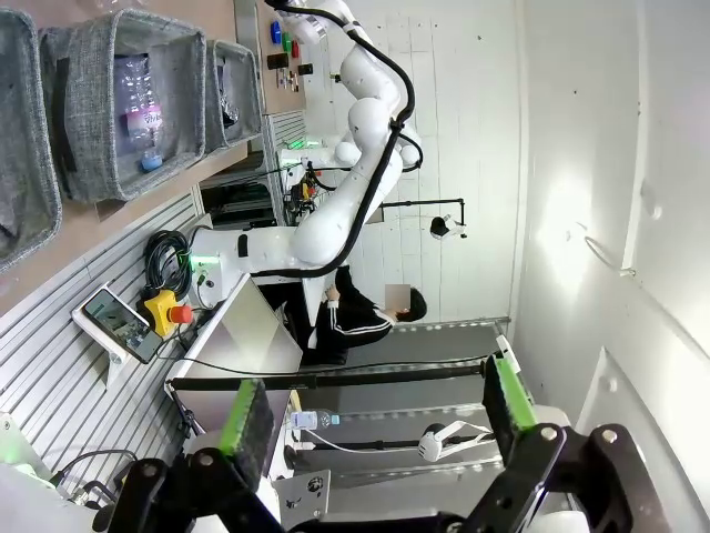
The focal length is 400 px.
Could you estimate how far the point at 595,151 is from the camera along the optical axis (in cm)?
220.7

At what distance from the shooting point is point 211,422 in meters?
0.80

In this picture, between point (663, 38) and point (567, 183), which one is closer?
point (663, 38)

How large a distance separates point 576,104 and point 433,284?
7.976ft

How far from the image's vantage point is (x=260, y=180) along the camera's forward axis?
2022 mm

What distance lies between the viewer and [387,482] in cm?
276.4

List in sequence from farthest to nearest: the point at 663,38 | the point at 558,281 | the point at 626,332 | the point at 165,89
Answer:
1. the point at 558,281
2. the point at 626,332
3. the point at 663,38
4. the point at 165,89

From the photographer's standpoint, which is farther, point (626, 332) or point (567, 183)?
point (567, 183)

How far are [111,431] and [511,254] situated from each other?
4021 millimetres

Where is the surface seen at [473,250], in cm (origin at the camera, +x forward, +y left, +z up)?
(402.9, -120.7, 24.0)

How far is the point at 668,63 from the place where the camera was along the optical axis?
1.29 meters

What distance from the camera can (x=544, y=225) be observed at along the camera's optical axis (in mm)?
3270

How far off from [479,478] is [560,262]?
1824mm

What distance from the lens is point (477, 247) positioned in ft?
13.11

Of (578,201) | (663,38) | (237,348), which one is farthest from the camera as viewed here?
(578,201)

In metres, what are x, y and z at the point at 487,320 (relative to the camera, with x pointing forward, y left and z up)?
(4.424, -1.507, -0.538)

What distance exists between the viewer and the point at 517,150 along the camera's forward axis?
3.47 m

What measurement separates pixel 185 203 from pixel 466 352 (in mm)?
3678

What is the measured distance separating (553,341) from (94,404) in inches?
137.16

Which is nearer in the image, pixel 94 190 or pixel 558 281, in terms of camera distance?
pixel 94 190

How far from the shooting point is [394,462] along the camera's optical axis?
2.92m

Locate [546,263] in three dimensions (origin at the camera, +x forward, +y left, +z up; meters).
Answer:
(3.297, -1.689, 0.087)

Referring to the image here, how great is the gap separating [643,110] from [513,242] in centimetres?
240.1
